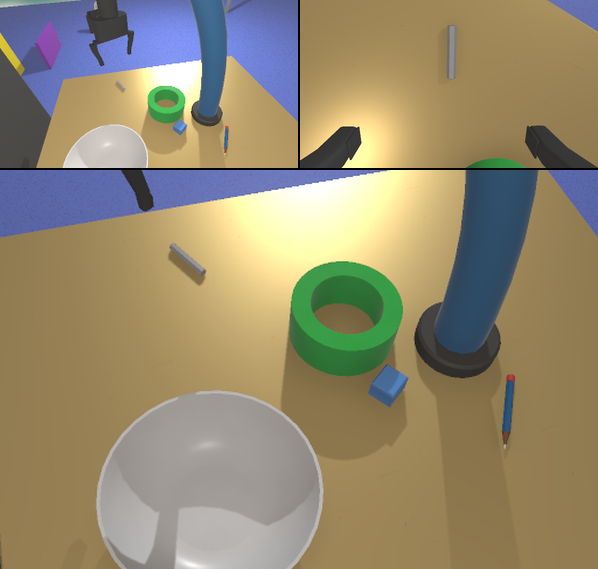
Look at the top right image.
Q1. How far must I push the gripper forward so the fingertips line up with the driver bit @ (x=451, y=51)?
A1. 4.9 inches

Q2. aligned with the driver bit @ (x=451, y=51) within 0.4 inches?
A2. no

